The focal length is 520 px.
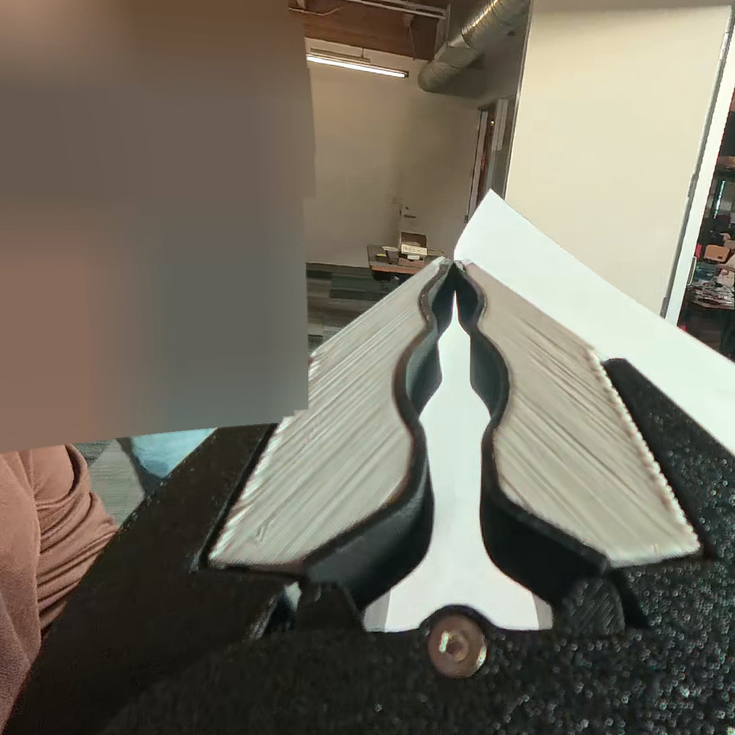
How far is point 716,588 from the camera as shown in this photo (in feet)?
0.187

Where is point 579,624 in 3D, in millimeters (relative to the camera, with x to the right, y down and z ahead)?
(24, 28, 56)

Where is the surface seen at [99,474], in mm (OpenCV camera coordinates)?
(-962, 379, 2212)

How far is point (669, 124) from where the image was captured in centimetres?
208.0

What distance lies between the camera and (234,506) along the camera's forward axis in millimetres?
77

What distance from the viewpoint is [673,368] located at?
5.82 inches

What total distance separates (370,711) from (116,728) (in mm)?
23

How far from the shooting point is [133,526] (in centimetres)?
7.6

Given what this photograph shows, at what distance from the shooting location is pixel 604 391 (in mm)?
85

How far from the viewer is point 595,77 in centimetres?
200.2

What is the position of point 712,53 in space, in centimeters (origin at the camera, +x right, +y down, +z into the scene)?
(157.6, -143.6, 197.2)

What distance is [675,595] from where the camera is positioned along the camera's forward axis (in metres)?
0.057

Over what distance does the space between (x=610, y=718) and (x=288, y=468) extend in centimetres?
5.0

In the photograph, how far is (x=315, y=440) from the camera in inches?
3.31
